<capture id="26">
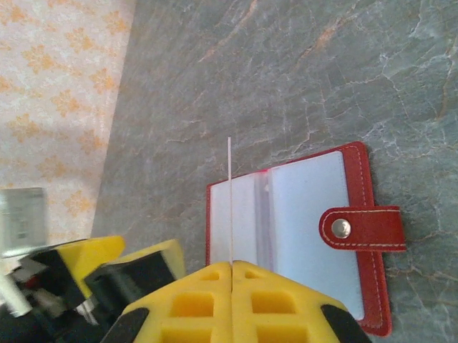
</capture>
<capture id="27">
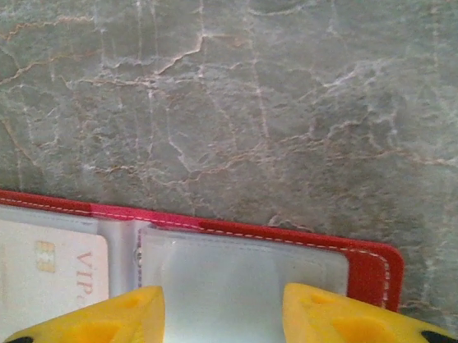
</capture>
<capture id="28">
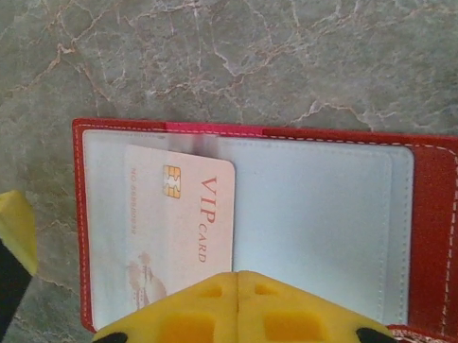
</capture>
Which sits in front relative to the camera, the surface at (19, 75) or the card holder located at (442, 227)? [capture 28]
The card holder located at (442, 227).
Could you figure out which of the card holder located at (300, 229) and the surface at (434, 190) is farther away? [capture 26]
The card holder located at (300, 229).
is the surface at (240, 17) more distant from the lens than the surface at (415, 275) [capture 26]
Yes.
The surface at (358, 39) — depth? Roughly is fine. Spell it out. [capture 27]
Eighty-four millimetres.
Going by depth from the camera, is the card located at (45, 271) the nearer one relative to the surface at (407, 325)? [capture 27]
No.
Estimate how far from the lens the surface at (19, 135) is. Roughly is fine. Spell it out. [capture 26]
Five hundred fifty-three millimetres.
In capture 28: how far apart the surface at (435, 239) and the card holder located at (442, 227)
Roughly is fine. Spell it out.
Four millimetres.
